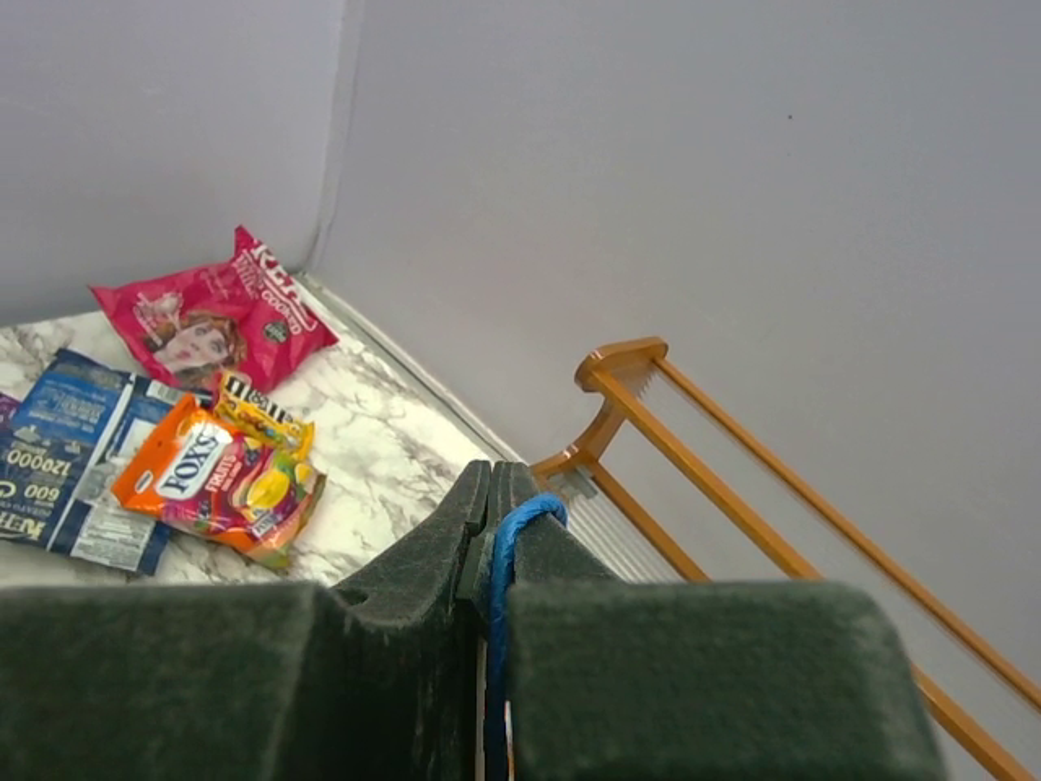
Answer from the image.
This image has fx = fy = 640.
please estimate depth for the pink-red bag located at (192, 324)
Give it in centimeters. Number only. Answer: 70.1
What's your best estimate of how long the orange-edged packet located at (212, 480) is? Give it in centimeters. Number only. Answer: 16.0
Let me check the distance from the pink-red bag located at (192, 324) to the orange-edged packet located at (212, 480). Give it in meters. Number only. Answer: 0.208
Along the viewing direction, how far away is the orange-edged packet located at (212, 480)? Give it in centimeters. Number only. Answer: 58.7
